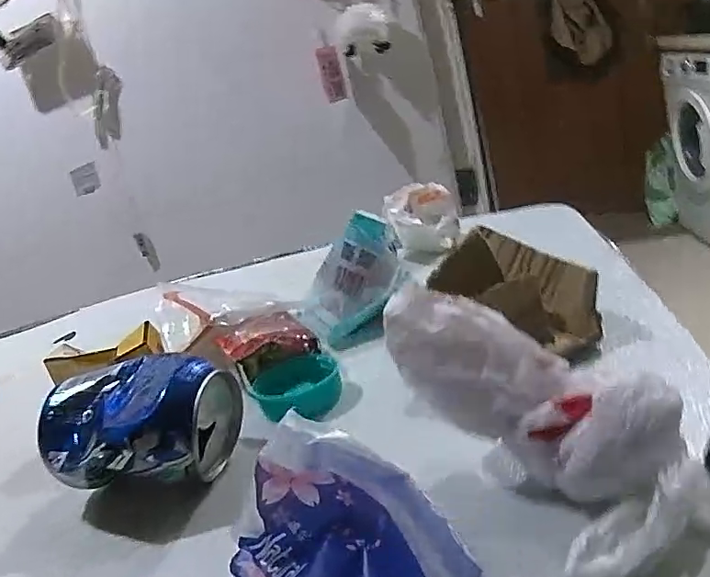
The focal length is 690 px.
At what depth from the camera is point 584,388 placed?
0.235 m

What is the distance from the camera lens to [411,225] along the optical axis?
58.0cm

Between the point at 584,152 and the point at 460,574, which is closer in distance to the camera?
the point at 460,574

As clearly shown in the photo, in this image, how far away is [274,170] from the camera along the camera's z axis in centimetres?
124.6

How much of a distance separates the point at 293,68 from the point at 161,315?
2.694 ft

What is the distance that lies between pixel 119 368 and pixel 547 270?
253 millimetres

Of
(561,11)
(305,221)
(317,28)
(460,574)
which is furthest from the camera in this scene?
(561,11)

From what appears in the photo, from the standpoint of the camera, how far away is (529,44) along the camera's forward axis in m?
3.082

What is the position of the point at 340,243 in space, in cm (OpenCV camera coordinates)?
(-1.1, -3.2, 48.6)

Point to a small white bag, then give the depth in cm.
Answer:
(422, 210), 61.4 cm

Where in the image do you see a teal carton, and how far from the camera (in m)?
(363,261), 0.470 m

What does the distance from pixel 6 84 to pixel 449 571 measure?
1.395 metres

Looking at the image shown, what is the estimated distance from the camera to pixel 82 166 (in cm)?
126.7

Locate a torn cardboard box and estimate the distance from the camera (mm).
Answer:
(529,283), 366 mm

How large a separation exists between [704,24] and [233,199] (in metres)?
2.421

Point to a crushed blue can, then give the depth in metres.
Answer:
(141, 420), 0.300 metres

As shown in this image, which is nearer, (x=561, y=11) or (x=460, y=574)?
(x=460, y=574)

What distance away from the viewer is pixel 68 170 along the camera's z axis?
4.172 feet

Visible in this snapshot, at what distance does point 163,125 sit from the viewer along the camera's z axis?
1.231 meters

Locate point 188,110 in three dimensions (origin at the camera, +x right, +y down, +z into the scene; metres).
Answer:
(-0.305, -0.339, 1.220)

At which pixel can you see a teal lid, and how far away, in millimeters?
(293, 385), 393 millimeters

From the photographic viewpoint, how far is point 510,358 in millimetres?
241
